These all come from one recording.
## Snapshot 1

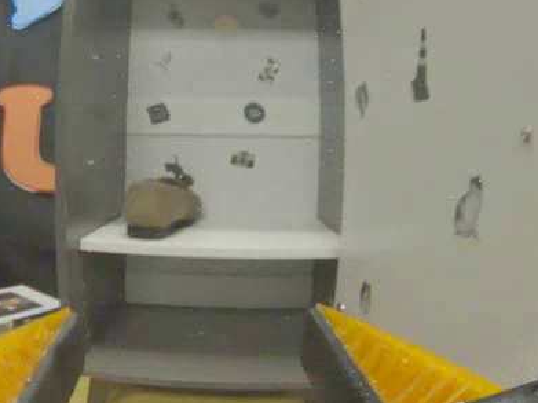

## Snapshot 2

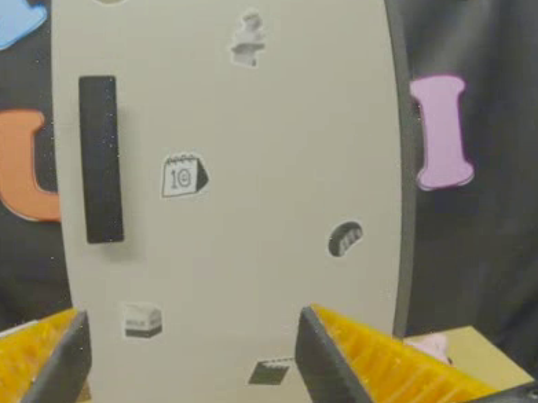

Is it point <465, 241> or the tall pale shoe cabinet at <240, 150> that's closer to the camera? The tall pale shoe cabinet at <240, 150>
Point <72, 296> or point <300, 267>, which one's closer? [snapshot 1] Point <72, 296>
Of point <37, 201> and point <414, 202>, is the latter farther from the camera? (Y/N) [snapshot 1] N
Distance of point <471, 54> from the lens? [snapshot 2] 104.6 centimeters
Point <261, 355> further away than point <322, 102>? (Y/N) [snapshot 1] N
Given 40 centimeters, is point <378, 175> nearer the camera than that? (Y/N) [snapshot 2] N
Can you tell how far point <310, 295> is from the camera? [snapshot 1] 84.2 centimeters
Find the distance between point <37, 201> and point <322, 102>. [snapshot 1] 71.3 centimeters
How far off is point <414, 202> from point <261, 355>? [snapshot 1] 42.8 centimeters
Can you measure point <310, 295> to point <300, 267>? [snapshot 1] 6.7 centimeters
